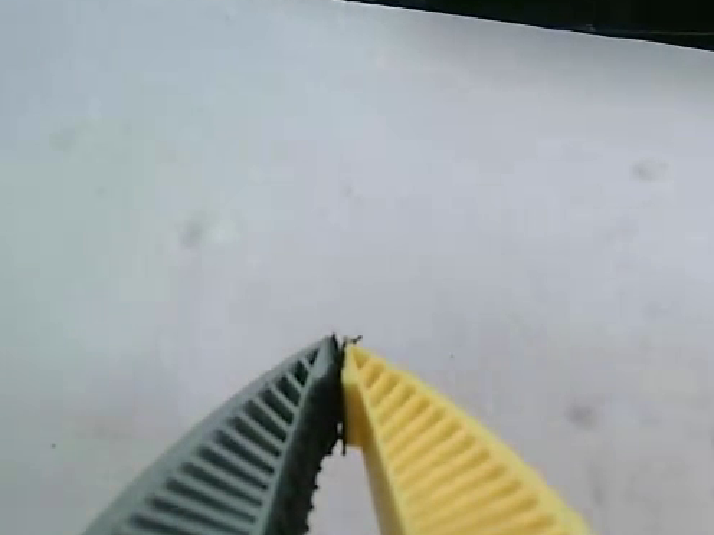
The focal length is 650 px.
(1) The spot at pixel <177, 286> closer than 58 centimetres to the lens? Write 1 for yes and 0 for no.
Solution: 1
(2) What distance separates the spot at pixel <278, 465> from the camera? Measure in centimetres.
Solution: 9.8 centimetres
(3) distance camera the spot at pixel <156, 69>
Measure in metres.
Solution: 0.382 metres
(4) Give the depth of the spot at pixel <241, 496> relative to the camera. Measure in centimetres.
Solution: 9.3 centimetres
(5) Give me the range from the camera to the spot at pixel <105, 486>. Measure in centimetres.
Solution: 22.8 centimetres
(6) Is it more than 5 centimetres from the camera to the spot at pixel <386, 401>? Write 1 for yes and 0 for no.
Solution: 1
